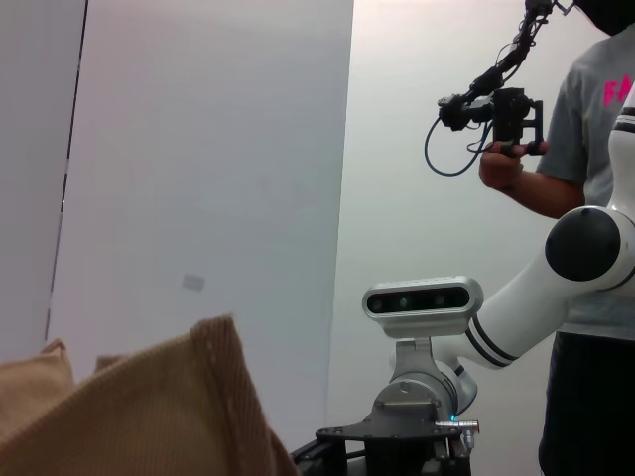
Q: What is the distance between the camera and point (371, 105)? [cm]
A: Around 239.3 centimeters.
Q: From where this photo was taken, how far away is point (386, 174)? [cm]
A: It's 234.1 centimeters away.
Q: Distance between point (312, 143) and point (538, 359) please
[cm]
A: Close to 137.7 centimeters.
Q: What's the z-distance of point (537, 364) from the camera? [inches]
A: I'd estimate 77.1 inches.
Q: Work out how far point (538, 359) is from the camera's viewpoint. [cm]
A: About 195.6 centimeters.
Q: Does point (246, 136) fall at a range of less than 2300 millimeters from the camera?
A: Yes.
